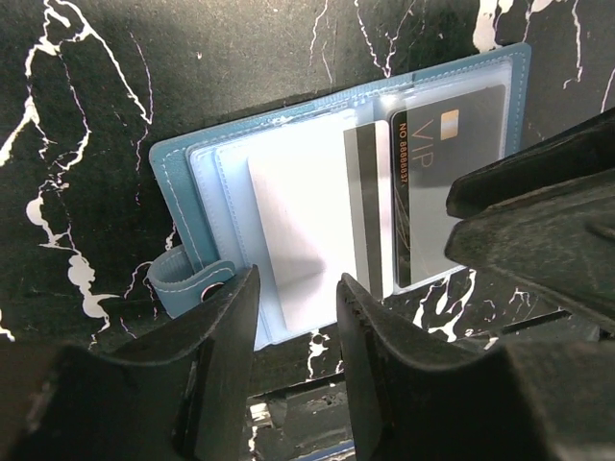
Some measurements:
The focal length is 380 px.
Q1. Straight-line distance, the surface at 521,264 to the surface at 527,258? In cm, please.
A1. ~0.2 cm

Q2. Which is at a greater distance from the camera, the surface at 521,264 or the surface at 441,323?
A2. the surface at 441,323

Q3. Can you tell how far the surface at 527,258 is from the camera? In cm, please.
A3. ~10.4 cm

Q4. What's the z-distance of the surface at 110,166 from the camera? In cm, please.
A4. ~12.3 cm

Q5. Which is further into the scene, the surface at 433,215 or the surface at 542,181?
A5. the surface at 433,215

Q6. distance camera the surface at 217,388
In cm, please.
A6. ~8.2 cm

Q7. Roughly how far is the surface at 441,323 from the surface at 433,215 in the actual scene? In cm, please.
A7. ~8.7 cm

